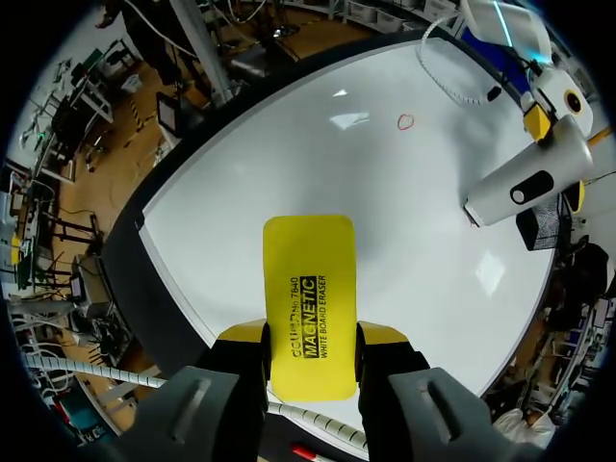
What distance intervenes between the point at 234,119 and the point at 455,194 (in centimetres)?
31.5

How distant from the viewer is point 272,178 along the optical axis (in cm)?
21.9

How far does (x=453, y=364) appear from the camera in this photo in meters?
0.184

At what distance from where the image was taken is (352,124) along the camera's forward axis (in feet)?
0.749

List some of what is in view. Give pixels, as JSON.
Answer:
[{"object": "probe", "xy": [530, 177]}]

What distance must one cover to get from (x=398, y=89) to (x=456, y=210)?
0.684 ft

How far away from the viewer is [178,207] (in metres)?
0.216

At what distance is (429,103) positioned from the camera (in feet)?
0.776

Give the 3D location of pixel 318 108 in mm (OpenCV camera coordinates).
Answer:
(7, -169, 232)

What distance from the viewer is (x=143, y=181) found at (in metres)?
0.226

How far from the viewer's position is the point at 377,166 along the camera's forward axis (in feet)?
0.721

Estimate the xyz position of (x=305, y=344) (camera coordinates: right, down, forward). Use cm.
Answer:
(-0.4, 5.3, 8.9)

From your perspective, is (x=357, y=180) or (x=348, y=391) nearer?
(x=348, y=391)

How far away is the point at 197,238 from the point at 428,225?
0.270 m

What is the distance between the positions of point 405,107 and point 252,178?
241 millimetres

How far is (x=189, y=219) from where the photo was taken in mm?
213
